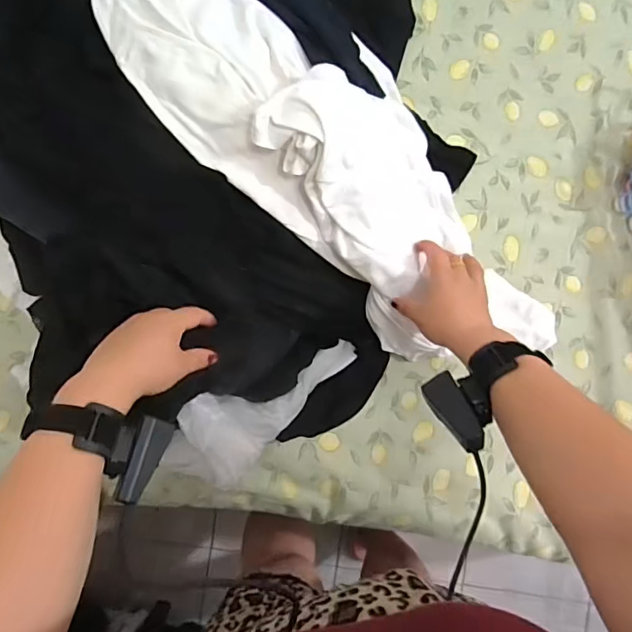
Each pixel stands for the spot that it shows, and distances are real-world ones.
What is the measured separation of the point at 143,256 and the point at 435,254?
0.995 feet

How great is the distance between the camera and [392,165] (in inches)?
21.70

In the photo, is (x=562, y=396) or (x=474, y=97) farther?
(x=474, y=97)

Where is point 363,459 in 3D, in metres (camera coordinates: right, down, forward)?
(0.060, 0.183, 0.630)

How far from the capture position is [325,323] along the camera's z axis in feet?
1.94

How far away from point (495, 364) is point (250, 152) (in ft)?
1.02

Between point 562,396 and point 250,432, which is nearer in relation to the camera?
point 562,396

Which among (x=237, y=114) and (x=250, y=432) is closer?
(x=237, y=114)

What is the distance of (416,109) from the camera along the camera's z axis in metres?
0.64

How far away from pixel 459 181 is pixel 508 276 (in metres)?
0.14

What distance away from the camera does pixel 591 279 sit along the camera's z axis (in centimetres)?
63.7

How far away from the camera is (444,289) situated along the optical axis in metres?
0.50

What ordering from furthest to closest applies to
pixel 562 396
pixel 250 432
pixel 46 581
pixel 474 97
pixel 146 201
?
1. pixel 474 97
2. pixel 250 432
3. pixel 146 201
4. pixel 562 396
5. pixel 46 581

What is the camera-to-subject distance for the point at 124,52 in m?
0.50

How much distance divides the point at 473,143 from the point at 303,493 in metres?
0.50

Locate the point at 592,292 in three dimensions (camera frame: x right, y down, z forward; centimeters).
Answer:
(35.4, -3.0, 63.6)

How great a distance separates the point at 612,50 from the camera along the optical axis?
2.109 ft

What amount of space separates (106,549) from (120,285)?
1.08 m

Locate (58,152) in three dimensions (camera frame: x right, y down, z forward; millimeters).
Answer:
(-251, -160, 484)

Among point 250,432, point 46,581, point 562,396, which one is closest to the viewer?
point 46,581

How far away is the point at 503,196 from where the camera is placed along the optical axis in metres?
0.64

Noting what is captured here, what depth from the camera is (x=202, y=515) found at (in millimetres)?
1370

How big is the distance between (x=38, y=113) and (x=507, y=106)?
545mm
